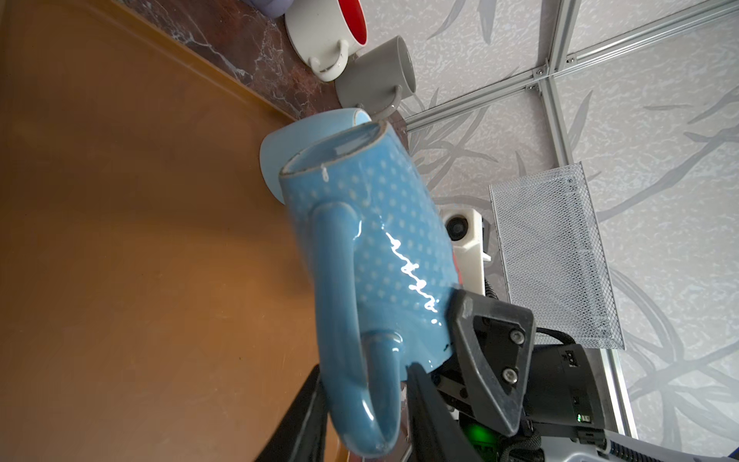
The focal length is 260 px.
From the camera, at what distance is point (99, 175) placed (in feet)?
0.503

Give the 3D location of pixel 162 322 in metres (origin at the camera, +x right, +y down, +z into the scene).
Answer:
(-0.135, 0.057, 0.170)

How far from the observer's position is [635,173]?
57.8 cm

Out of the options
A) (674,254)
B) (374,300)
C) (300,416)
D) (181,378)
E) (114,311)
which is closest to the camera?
(300,416)

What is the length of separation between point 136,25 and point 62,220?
0.133m

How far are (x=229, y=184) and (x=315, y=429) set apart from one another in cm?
21.0

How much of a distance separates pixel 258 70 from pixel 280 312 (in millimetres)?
243

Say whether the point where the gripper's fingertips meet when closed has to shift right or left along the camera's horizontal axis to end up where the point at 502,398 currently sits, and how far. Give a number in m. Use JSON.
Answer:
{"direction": "right", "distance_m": 0.070}

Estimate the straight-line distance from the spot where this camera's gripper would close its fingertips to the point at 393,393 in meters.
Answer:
0.012

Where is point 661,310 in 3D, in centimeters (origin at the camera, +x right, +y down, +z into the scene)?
(60.7, 15.5, 53.7)

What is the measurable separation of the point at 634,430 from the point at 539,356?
559 mm

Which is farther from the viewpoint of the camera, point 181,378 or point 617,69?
point 617,69

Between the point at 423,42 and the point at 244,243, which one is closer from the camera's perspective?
the point at 244,243

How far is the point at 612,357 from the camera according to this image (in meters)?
0.545

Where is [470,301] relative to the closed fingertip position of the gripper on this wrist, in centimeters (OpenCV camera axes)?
(5.0, -1.9, 2.9)

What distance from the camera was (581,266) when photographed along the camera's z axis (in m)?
0.569

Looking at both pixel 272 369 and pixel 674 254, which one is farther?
pixel 674 254

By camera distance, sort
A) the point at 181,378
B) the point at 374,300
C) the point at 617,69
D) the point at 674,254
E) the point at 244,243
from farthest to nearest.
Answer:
1. the point at 617,69
2. the point at 674,254
3. the point at 244,243
4. the point at 181,378
5. the point at 374,300

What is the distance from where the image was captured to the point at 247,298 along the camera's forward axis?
226 millimetres

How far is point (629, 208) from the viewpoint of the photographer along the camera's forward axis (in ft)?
1.895

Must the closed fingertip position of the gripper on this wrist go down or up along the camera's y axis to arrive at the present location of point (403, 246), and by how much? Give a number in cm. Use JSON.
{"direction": "up", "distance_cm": 4.5}

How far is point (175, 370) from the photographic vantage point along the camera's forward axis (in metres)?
0.172

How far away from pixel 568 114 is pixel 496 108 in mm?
168

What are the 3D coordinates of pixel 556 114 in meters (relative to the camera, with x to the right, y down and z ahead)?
(0.463, -0.265, 0.637)

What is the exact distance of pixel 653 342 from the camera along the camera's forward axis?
0.537 meters

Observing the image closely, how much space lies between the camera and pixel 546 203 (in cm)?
62.7
